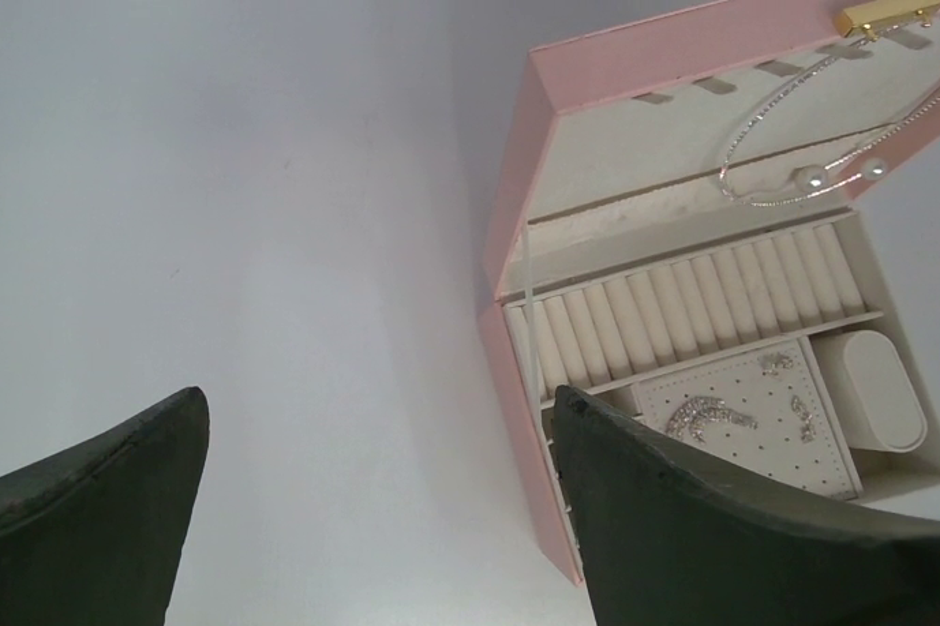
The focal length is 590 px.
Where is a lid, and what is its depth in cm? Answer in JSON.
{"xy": [640, 94], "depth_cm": 19.5}
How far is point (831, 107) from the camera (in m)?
0.268
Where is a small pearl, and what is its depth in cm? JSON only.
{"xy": [873, 169], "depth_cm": 32.2}
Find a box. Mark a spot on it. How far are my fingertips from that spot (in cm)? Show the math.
Where the fingertips would meet: at (378, 399), depth ≈ 14.9 cm
Box: at (617, 221), depth ≈ 32.8 cm
Forward = object depth − fingertip depth = 32.8 − 14.9 = 17.9 cm
Right of the fingertips ≈ 13.2 cm
Down from the fingertips ≈ -7.8 cm
Total distance = √(forward² + right² + down²) = √(17.9² + 13.2² + (-7.8)²) = 23.6 cm
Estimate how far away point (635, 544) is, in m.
0.101
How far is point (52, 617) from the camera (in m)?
0.080
